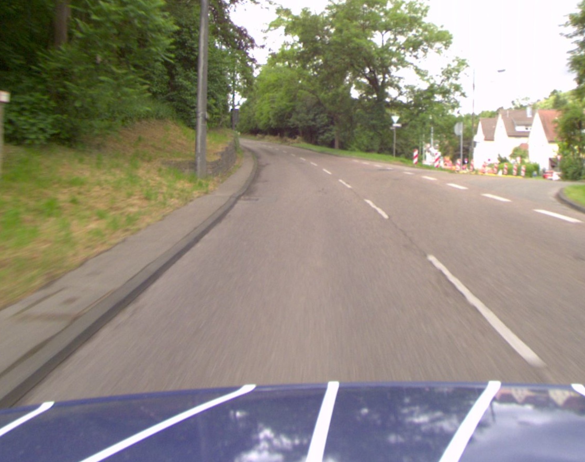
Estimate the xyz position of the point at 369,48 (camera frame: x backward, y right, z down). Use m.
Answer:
(-32.98, 5.74, -13.31)

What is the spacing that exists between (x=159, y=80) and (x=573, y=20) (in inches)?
962

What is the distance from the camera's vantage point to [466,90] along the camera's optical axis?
3635cm

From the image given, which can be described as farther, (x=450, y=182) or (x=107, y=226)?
(x=450, y=182)

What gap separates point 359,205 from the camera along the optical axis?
12011 mm

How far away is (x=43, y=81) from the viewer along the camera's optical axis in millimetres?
14133

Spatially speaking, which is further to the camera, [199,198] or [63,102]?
[63,102]

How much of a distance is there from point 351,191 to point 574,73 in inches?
898

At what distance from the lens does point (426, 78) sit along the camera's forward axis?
3706cm

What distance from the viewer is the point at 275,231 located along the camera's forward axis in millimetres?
9187

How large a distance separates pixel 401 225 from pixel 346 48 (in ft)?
108

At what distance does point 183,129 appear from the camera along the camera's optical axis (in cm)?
2211

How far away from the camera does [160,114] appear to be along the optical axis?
70.5ft

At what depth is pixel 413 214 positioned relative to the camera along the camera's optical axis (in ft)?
33.9

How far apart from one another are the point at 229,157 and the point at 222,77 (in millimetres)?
5530

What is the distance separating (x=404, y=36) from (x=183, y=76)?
18328 millimetres

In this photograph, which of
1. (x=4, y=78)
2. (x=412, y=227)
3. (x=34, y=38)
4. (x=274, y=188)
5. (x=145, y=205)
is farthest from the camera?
(x=34, y=38)

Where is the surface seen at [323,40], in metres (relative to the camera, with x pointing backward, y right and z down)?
(-35.80, 2.51, -15.07)

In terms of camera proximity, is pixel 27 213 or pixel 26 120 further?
pixel 26 120

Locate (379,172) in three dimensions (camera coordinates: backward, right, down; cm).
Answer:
(-2229, 419, -278)

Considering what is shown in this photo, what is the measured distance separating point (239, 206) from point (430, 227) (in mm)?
5327

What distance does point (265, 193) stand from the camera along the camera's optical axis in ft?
50.7

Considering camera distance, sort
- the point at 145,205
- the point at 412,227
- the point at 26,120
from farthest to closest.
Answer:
the point at 26,120
the point at 145,205
the point at 412,227
